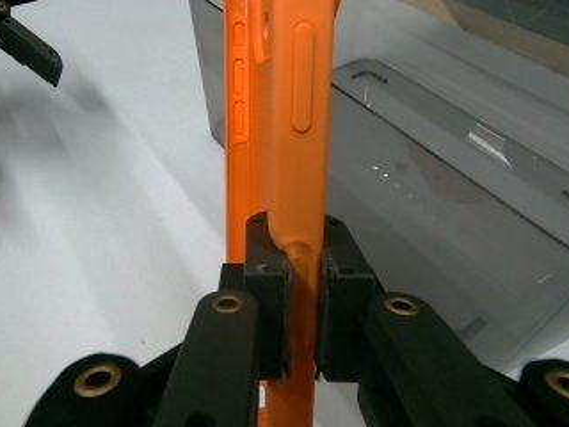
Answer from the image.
Prompt: is pixel (32, 381) closer than 3.2 inches to the camera
Yes or no?
Response: No.

Prompt: Could you estimate how far pixel (75, 43) is from the camera? A rough figure will do.
Response: Roughly 14 inches.

Prompt: Say which is more distant from the camera: pixel (20, 354) or pixel (543, 173).
Response: Pixel (543, 173).

Prompt: How far from the camera would you say pixel (136, 338) is? A rough figure will do.
Response: Roughly 7 inches.

